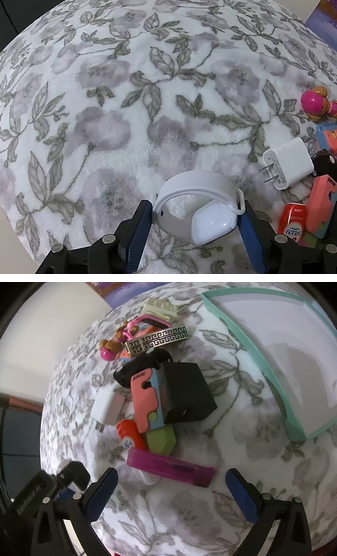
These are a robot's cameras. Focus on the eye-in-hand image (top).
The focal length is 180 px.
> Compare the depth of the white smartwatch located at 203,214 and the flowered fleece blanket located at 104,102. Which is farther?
flowered fleece blanket
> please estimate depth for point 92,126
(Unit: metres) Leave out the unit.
0.179
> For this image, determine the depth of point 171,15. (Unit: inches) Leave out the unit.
10.1
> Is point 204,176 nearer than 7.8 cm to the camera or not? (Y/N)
N
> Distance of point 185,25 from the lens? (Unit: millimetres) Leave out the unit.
243
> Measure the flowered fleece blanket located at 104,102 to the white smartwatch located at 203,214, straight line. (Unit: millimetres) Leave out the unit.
150
